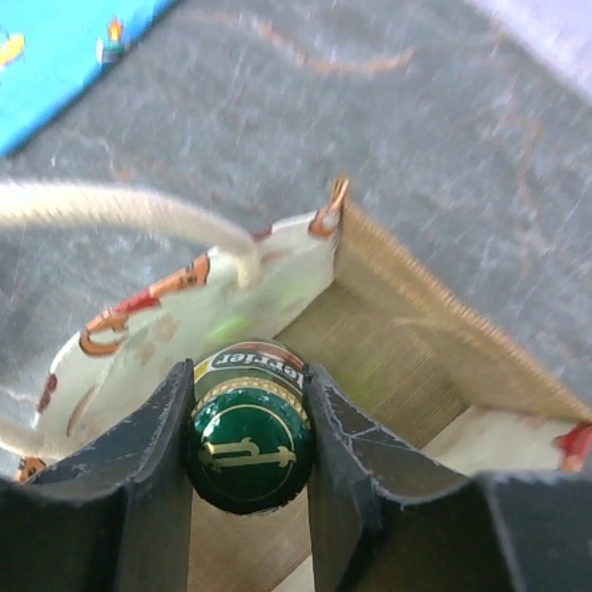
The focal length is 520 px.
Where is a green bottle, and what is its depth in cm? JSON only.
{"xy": [250, 438], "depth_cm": 9.2}
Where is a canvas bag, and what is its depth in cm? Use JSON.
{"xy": [413, 355], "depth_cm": 33.0}
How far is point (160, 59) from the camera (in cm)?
38.2
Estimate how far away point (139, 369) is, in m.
0.25
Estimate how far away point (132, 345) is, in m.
0.24
